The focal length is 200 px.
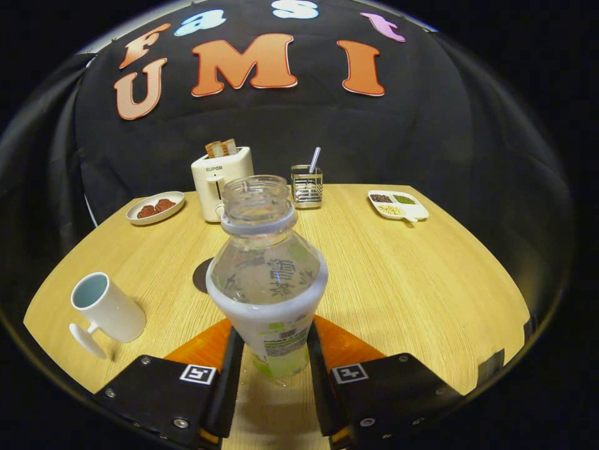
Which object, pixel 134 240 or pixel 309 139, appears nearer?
pixel 134 240

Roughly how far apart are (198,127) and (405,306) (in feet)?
2.487

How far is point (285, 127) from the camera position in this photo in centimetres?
56.2

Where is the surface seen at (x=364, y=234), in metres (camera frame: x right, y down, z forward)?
(0.125, 0.019, 0.383)

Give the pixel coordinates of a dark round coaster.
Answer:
(201, 275)

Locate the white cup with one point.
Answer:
(107,308)

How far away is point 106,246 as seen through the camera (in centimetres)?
34.3

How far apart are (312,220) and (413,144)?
19.83 inches

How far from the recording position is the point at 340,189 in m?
0.609

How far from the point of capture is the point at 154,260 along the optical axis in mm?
305

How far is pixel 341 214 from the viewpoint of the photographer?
46.7 cm

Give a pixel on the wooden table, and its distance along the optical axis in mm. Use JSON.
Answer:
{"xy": [402, 275], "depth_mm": 269}

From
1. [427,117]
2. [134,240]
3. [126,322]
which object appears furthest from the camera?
[427,117]

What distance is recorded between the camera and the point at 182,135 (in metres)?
0.561

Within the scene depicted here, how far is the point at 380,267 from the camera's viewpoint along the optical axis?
0.290 meters

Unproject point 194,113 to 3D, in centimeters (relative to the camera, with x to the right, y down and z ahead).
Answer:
(-33.3, -43.4, 51.8)

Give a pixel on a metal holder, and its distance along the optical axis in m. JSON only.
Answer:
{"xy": [306, 186], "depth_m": 0.490}

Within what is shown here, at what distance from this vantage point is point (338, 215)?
46.1 centimetres

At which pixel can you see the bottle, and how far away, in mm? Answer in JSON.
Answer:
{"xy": [267, 281], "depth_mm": 77}

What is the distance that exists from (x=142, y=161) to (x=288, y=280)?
0.877 m

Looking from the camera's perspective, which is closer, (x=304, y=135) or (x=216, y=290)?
(x=216, y=290)

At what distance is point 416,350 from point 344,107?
0.679 metres

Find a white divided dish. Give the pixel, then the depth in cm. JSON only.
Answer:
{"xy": [398, 205], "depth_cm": 47.2}
